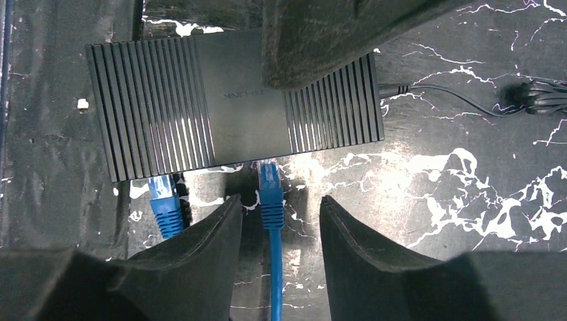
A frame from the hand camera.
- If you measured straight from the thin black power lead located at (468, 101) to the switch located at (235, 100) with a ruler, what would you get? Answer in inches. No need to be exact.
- 6 in
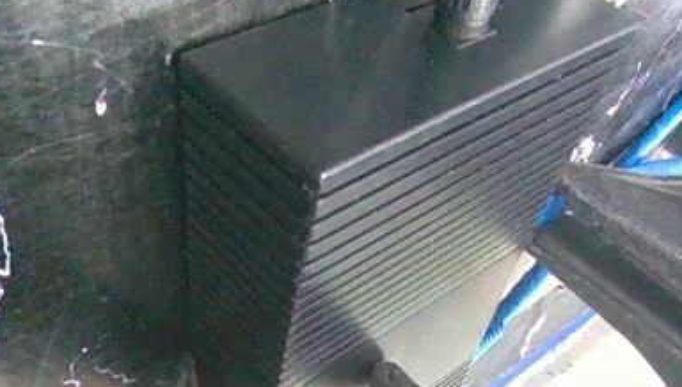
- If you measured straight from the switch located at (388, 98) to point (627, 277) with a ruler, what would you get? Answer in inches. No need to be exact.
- 4 in
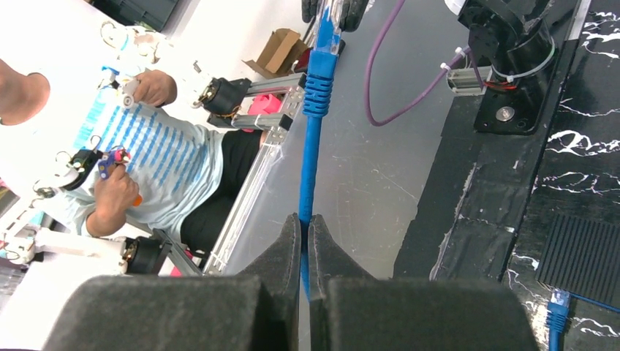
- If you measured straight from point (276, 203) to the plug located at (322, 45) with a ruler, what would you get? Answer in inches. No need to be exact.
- 22 in
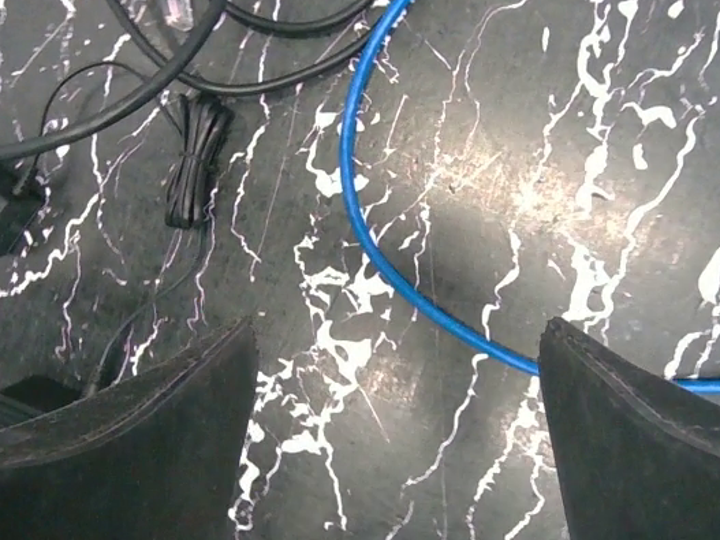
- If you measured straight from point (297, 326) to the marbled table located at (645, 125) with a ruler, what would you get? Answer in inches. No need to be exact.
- 7 in
